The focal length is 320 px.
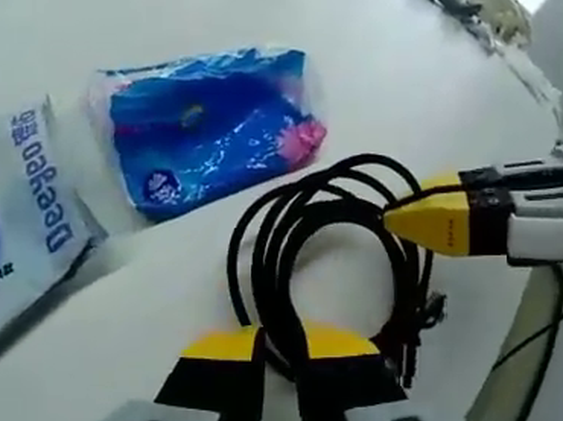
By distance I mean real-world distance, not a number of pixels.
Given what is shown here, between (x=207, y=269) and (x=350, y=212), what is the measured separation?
81mm

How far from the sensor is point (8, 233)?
111 mm

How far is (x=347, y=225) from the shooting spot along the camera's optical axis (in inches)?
7.81

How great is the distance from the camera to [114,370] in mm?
117

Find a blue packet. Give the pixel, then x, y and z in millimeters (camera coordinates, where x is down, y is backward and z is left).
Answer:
[201, 126], at (-47, -173, 45)

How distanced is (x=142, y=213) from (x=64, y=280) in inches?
2.15

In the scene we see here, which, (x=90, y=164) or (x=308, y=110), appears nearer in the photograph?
(x=90, y=164)

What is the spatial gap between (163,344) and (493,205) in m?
0.160

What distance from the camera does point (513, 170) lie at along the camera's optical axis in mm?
145

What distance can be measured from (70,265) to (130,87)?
0.271 feet

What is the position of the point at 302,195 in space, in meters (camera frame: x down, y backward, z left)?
(-0.008, -0.165, -0.011)

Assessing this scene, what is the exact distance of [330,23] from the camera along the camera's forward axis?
1.077 feet

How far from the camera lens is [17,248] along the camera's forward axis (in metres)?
0.110

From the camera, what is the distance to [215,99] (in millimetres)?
171

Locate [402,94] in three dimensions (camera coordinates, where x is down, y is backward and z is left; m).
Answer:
(-0.118, -0.303, -0.127)

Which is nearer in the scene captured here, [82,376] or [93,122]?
[82,376]

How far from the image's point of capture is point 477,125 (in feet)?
1.144

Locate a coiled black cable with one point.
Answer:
(323, 248)

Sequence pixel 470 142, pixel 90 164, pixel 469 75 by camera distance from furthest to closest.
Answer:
pixel 469 75
pixel 470 142
pixel 90 164
